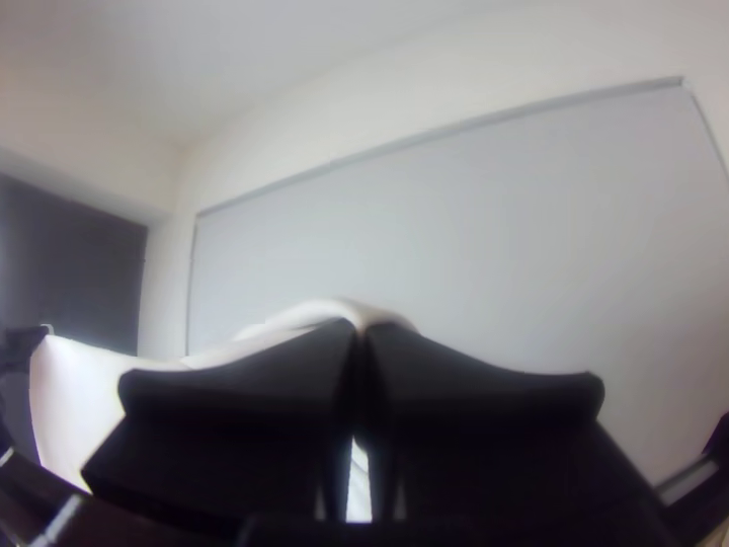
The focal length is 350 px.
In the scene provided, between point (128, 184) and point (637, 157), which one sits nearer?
point (637, 157)

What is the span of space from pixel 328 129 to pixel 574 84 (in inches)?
30.32

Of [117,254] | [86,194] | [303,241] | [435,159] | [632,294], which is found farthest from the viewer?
[117,254]

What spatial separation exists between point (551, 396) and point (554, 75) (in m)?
0.972

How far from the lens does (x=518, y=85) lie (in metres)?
0.756

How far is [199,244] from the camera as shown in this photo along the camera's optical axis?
1.343 meters

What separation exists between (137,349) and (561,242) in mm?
1965

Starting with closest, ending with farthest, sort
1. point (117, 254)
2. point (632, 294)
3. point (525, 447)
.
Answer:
1. point (525, 447)
2. point (632, 294)
3. point (117, 254)

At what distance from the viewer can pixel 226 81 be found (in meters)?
1.155

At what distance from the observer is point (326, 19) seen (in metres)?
0.898

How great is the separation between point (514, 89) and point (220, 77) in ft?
3.563

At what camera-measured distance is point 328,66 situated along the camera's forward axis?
1106 mm

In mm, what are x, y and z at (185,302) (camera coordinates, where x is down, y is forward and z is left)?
(141, 1349, 760)

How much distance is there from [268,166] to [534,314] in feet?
3.258

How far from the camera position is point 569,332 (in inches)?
24.81

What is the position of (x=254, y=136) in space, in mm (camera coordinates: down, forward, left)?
(-544, 1274, 446)

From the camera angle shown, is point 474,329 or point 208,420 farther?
point 474,329

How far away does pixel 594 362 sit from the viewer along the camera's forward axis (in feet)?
1.940

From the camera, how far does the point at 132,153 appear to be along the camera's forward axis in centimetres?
133.2

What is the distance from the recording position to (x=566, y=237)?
2.173 feet

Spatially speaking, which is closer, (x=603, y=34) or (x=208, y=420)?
(x=208, y=420)

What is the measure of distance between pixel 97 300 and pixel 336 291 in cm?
139.2

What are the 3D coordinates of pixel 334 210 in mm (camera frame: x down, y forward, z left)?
(-182, 994, 87)
